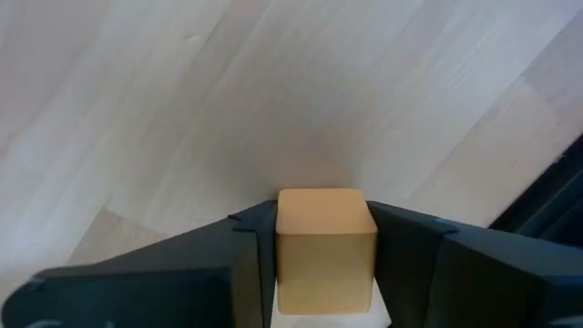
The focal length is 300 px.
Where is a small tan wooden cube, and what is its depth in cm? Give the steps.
Position in the image: (324, 227)
Edge pixels: (277, 251), (374, 251)
Size in pixels = 374 − 277 = 97 px
True size ≈ 2.9 cm
Depth = focal length × true size ÷ size in pixels = 300 × 2.9 ÷ 97 = 9.0 cm
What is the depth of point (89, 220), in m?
0.101
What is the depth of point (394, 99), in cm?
10.1
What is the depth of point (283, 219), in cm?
9.2
